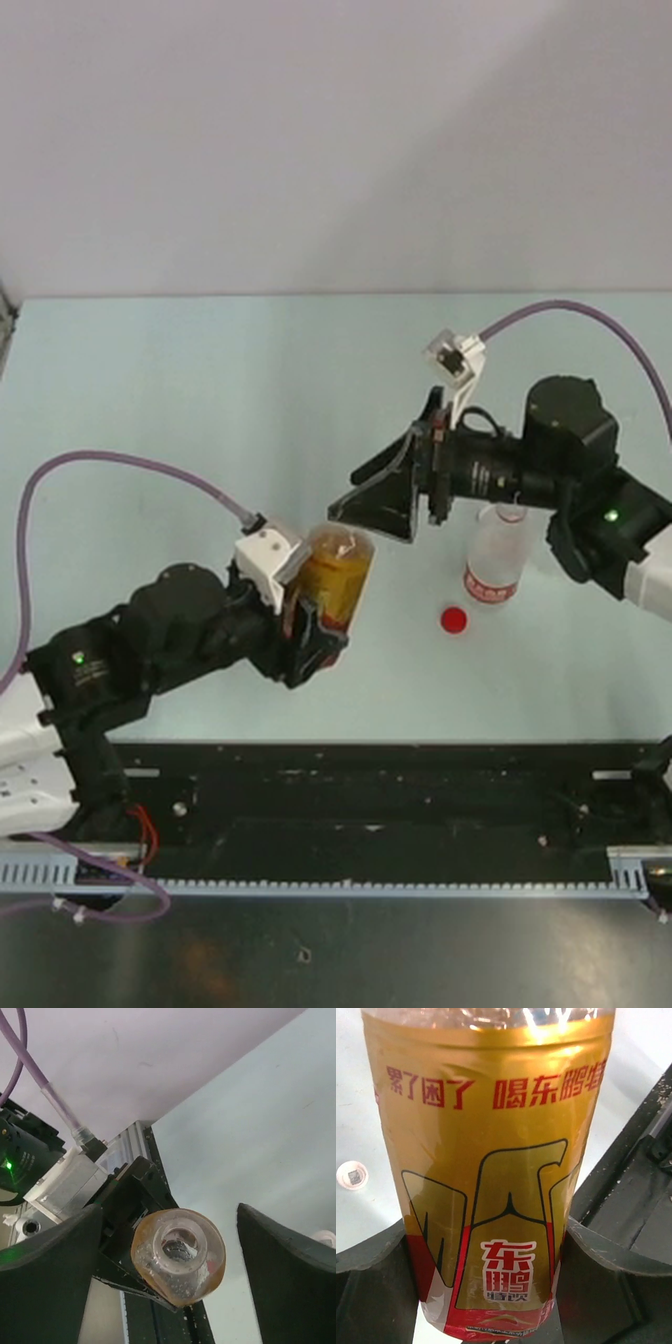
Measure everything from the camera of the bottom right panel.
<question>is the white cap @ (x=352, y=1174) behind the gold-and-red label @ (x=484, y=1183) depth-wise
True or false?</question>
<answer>true</answer>
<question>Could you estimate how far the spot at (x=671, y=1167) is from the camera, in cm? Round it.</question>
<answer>39 cm, roughly.</answer>
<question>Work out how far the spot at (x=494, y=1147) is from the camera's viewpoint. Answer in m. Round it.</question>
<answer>It's roughly 0.07 m from the lens.</answer>
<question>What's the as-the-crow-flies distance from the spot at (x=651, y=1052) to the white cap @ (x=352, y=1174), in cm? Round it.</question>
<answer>roughly 49 cm</answer>
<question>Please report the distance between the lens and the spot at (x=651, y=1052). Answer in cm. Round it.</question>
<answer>The spot at (x=651, y=1052) sits about 47 cm away.</answer>
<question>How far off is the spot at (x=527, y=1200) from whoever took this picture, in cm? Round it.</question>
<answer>8 cm.</answer>
